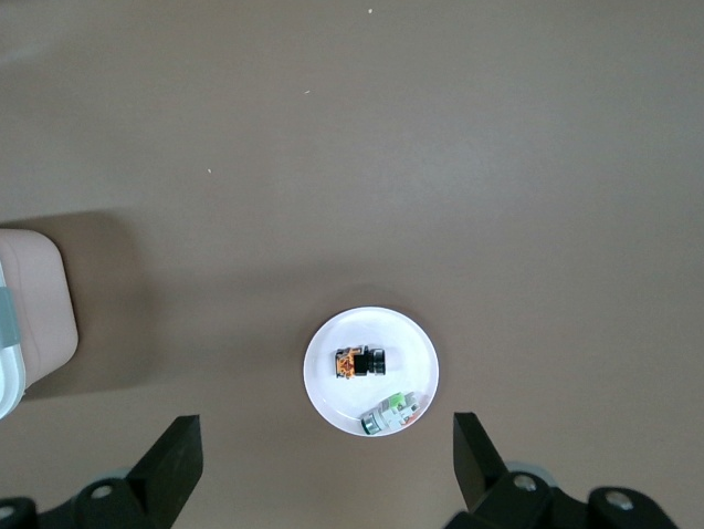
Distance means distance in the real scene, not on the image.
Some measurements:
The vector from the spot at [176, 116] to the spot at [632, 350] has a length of sixty-nine centimetres.
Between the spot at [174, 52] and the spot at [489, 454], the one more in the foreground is the spot at [489, 454].
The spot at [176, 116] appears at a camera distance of fifty-seven centimetres.
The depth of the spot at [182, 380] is sixty-one centimetres.
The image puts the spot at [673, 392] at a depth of fifty-eight centimetres.
